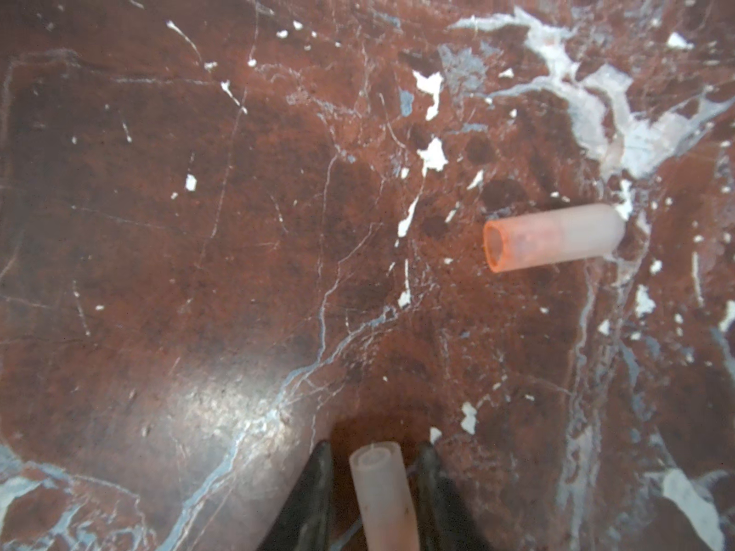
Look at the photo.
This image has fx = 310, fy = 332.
Can you tell me whether the pen cap located at (382, 491) or the point at (282, 100) is closer to the camera? -> The pen cap located at (382, 491).
Estimate the distance between the camera and the point at (310, 396). -> 10.0 cm.
What depth would a depth sensor at the camera report for the point at (507, 211)? -> 10.4 cm.
Any idea how far the pen cap located at (382, 491) is from the point at (282, 100)? -> 12.2 cm.
